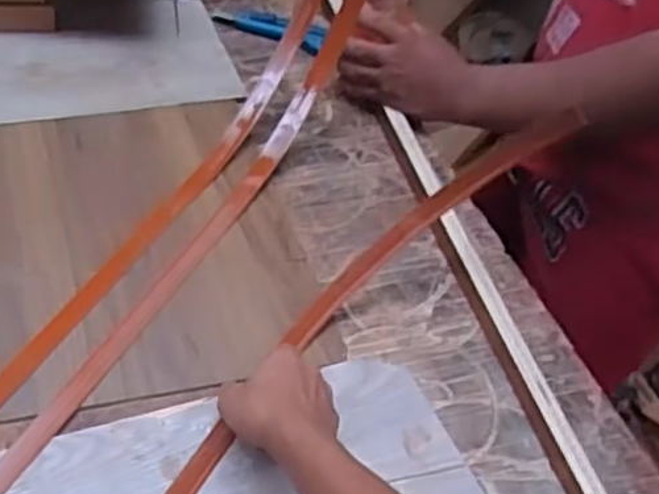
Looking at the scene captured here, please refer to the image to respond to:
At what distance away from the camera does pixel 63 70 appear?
2.843ft

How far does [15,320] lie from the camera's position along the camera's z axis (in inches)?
25.24

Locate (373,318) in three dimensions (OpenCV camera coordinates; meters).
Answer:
(0.037, 0.069, 0.756)

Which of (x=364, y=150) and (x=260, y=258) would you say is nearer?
(x=260, y=258)

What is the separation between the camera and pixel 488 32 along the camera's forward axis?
2.485 metres

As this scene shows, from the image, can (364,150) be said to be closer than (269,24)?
Yes

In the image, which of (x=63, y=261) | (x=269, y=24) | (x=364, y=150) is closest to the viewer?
(x=63, y=261)

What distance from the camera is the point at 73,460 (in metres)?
0.570

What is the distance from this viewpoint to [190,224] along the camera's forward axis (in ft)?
2.509

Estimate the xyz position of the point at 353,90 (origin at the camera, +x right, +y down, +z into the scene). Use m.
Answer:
(0.018, -0.172, 0.946)

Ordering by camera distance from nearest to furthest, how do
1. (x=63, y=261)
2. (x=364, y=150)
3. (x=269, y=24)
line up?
(x=63, y=261) → (x=364, y=150) → (x=269, y=24)

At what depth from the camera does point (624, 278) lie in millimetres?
992

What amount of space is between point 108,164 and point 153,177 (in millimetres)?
49

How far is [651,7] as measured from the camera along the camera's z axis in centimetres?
88.3

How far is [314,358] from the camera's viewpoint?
694 millimetres

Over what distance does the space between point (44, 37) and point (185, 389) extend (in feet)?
1.617

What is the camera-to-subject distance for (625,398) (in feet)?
5.910

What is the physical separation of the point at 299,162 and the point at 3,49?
14.11 inches

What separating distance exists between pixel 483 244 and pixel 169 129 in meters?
0.349

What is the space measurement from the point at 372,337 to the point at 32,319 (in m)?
0.312

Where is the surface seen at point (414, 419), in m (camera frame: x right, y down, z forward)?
(0.069, 0.148, 0.676)

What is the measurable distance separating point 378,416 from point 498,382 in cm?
12.9
